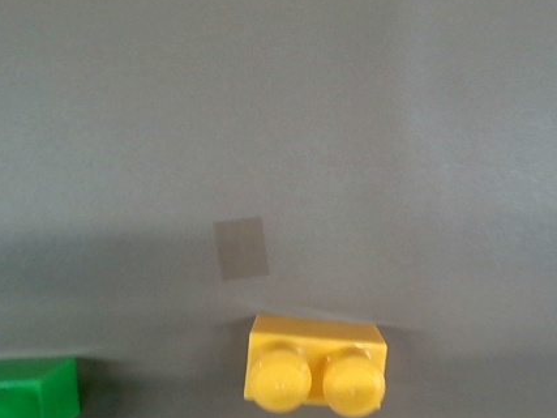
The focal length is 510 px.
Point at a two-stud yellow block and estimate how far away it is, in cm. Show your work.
Pixel: (303, 362)
Edge pixels: (248, 361), (384, 373)
Span in the image = sqrt((384 - 248)^2 + (373 - 361)^2) = 137 px
Physical span: about 6.0 cm
Depth = focal length * physical span / span in the image = 510 * 6.0 / 137 = 22.3 cm
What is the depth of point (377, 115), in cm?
25.4
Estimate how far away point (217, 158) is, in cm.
24.9
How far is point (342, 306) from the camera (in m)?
0.262
